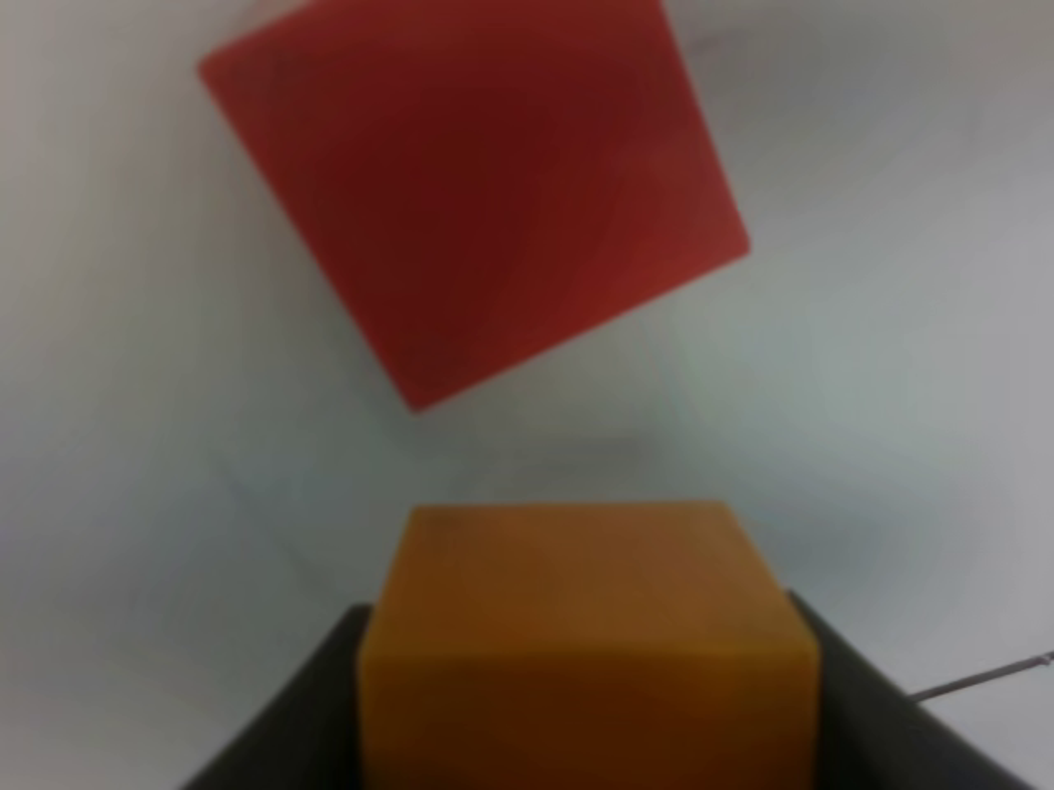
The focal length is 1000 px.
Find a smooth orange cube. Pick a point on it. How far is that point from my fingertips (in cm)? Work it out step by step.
Where the fingertips would meet: pixel (551, 646), depth ~ 12.0 cm
Smooth orange cube: pixel (554, 645), depth ~ 9.5 cm
Forward = object depth - fingertip depth = 9.5 - 12.0 = -2.5 cm
Right of the fingertips ~ 0.0 cm
Down from the fingertips ~ -0.6 cm
Distance = sqrt(forward**2 + right**2 + down**2) = sqrt((-2.5)**2 + 0.0**2 + (-0.6)**2) = 2.6 cm
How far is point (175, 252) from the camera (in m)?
0.135
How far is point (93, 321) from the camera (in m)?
0.139
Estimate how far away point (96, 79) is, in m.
0.123
